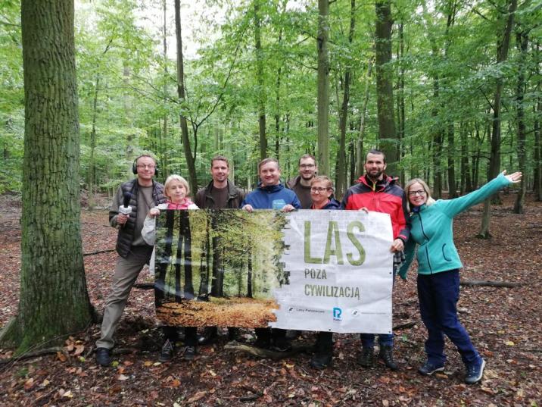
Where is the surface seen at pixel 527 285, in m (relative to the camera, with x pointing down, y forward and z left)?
(1.60, 6.09, -5.04)

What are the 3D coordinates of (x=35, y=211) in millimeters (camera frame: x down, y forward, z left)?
(90, 3682, 2794)

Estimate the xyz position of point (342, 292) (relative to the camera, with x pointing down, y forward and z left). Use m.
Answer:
(1.00, 3.51, -0.81)

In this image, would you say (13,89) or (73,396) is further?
(13,89)

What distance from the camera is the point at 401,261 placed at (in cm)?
350

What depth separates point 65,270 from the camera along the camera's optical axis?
12.6 feet

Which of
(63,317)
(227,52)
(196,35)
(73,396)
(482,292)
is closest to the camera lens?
(73,396)

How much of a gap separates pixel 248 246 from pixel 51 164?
99.9 inches

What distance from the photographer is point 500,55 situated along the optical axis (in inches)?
341

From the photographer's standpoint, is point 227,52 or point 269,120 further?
point 269,120

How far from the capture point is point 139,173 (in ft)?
12.6

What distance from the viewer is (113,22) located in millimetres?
9742

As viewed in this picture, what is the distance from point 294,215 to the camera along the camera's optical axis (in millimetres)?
3664

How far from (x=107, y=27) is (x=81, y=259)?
9249 mm

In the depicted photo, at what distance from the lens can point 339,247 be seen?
3555 mm

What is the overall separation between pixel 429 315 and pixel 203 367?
2597 millimetres

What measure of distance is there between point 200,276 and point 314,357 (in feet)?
5.39

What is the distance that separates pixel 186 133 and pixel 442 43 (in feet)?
28.3

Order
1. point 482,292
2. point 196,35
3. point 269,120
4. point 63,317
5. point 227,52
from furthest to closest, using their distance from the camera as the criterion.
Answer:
point 269,120 > point 196,35 > point 227,52 > point 482,292 > point 63,317

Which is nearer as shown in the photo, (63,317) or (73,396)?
(73,396)

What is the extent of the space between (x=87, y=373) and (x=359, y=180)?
378 cm

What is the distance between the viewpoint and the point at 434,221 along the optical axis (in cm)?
336

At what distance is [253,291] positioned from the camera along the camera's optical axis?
12.2ft
